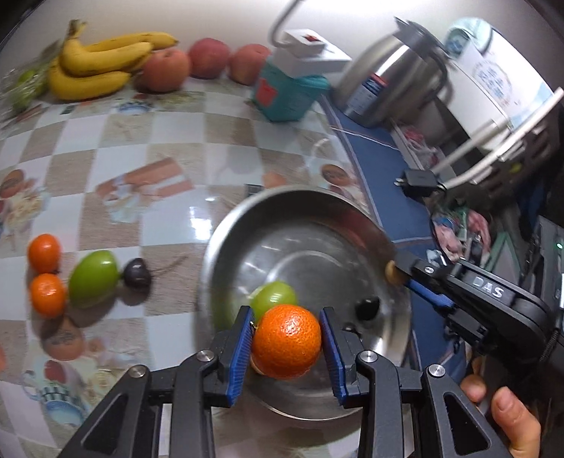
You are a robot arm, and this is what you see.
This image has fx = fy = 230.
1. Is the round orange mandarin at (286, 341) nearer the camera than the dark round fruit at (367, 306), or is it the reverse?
The nearer one is the round orange mandarin.
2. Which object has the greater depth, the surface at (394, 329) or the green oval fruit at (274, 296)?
The surface at (394, 329), I'd say.
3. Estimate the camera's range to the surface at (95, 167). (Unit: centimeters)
The surface at (95, 167) sits about 18.4 cm away.
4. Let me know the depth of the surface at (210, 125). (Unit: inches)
Its depth is about 10.6 in.
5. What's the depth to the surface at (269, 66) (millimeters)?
Around 266 mm.
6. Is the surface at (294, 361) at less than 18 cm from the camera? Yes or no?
yes
